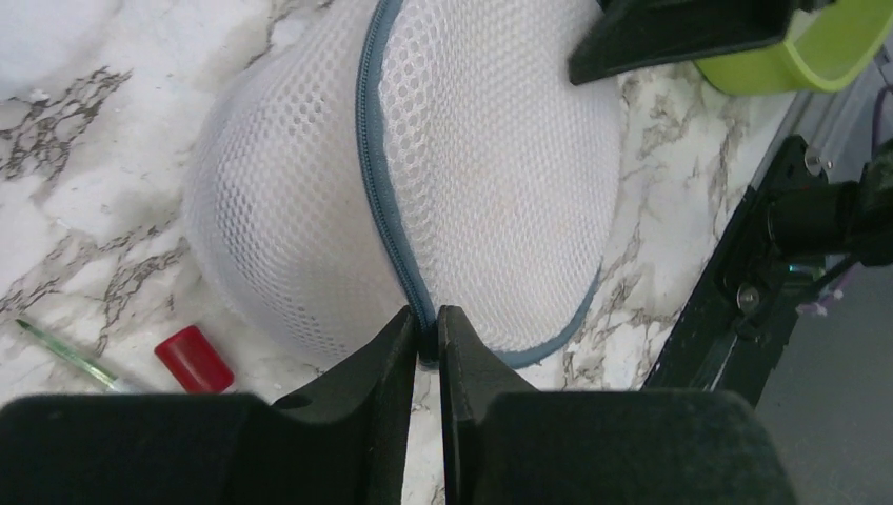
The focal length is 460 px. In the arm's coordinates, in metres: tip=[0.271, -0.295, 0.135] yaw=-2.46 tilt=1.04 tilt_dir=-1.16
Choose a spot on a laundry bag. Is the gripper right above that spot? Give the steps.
Laundry bag: pixel (401, 179)
Spot straight below the gripper: (346, 311)
Gap right in the image: about -0.014 m, after correcting for the viewing angle (in raw pixels, the point is right of the landing spot)
Gap up in the image: about 0.040 m
Image right, in the arm's axes = (cos(yaw), sin(yaw)) = (cos(-2.46), sin(-2.46)) = (-0.777, -0.630)
Image up, in the arm's axes = (-sin(yaw), cos(yaw)) = (0.630, -0.777)
Move = gap right * image right + gap up * image up = -0.014 * (-0.777, -0.630) + 0.040 * (0.630, -0.777) = (0.036, -0.022) m
Goal = tip + move = (0.271, -0.295) + (0.036, -0.022) = (0.307, -0.317) m
Distance to move = sqrt(0.036^2 + (-0.022)^2) = 0.042 m
Lined up (within 0.02 m)? 0.042 >= 0.02, so no
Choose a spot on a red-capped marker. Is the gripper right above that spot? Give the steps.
Red-capped marker: pixel (187, 355)
Spot straight below the gripper: (346, 311)
Gap right in the image: about -0.076 m
Gap up in the image: about -0.019 m
Image right, in the arm's axes = (cos(yaw), sin(yaw)) = (cos(-2.46), sin(-2.46)) = (-0.777, -0.630)
Image up, in the arm's axes = (-sin(yaw), cos(yaw)) = (0.630, -0.777)
Move = gap right * image right + gap up * image up = -0.076 * (-0.777, -0.630) + (-0.019) * (0.630, -0.777) = (0.047, 0.063) m
Goal = tip + move = (0.271, -0.295) + (0.047, 0.063) = (0.318, -0.232) m
Distance to move = sqrt(0.047^2 + 0.063^2) = 0.079 m
Lined up (within 0.02 m)? 0.079 >= 0.02, so no
